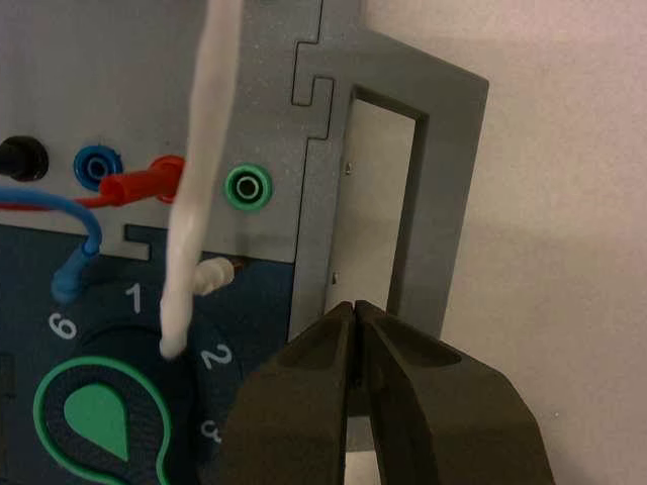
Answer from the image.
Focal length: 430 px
Q: Is it the point at x=560, y=404 or the point at x=389, y=456 that's farther from the camera?
A: the point at x=560, y=404
Q: How much distance separates the camera from the point at x=299, y=376?
A: 0.085 m
Q: I need the actual distance from the point at x=299, y=376 to the point at x=112, y=389, not the on-screen one.
A: 0.066 m
